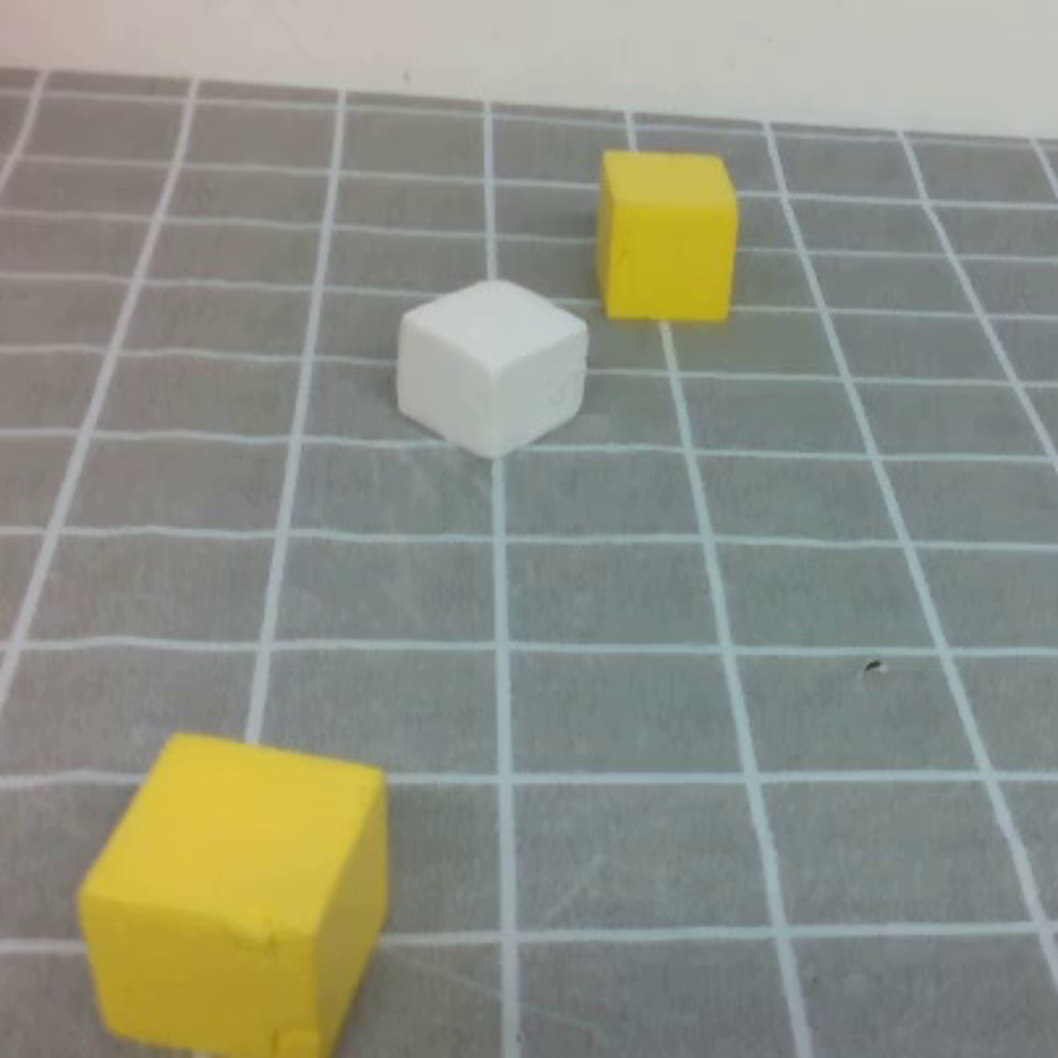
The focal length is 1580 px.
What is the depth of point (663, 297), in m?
0.434
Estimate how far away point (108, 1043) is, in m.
0.245
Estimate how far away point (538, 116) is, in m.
0.535
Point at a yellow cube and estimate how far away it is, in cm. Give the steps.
Position in the image: (231, 904)
Opposite edges: (203, 1050), (264, 747)
Size in pixels = √((264 − 203)² + (1050 − 747)²) = 309 px
Physical size ≈ 4.7 cm
Depth = focal length × physical size / size in pixels = 1580 × 4.7 / 309 = 24.0 cm
